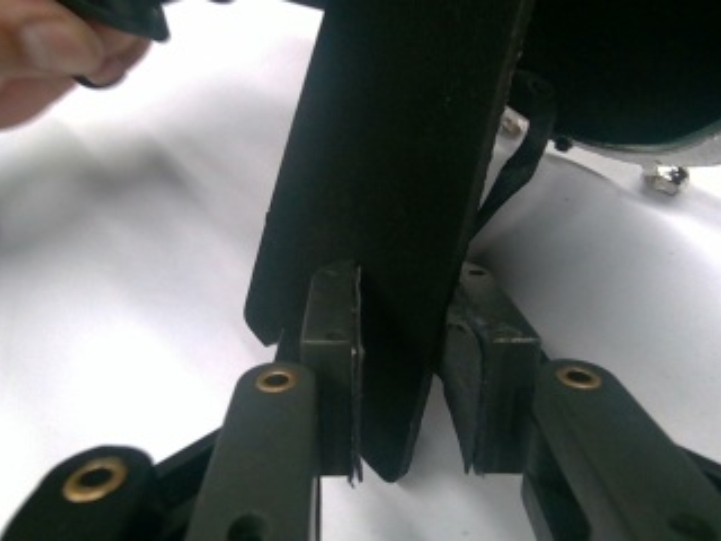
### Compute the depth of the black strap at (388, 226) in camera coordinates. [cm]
roughly 9.1 cm

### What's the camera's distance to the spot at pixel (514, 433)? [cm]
roughly 7.3 cm

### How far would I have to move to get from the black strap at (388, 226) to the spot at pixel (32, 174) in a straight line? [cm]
roughly 23.8 cm

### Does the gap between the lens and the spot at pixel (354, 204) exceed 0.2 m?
nope

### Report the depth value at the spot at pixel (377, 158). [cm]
roughly 9.4 cm

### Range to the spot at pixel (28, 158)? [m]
roughly 0.258 m

